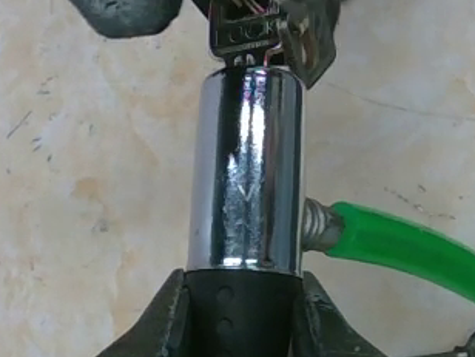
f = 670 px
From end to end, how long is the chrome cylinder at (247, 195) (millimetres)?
Around 38 mm

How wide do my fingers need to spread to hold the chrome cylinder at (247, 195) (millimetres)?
Around 20 mm

